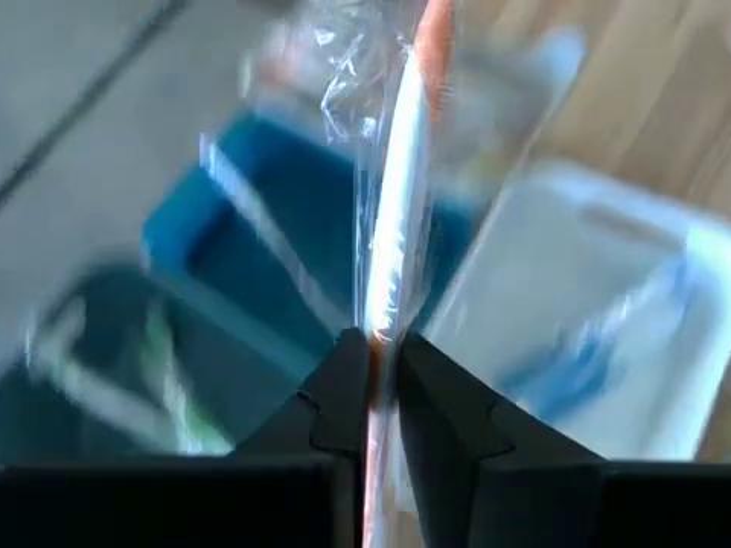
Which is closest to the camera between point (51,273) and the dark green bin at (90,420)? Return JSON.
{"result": "dark green bin at (90,420)"}

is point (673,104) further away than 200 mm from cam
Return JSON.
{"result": true}

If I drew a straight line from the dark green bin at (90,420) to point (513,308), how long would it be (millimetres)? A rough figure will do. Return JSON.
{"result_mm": 292}

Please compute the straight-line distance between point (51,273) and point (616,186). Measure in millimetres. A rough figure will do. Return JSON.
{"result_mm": 1499}

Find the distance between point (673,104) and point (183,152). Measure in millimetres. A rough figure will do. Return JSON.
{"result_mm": 1387}

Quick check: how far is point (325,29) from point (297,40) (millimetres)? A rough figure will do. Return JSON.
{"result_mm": 23}

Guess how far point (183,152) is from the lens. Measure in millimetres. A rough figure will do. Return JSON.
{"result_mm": 1491}

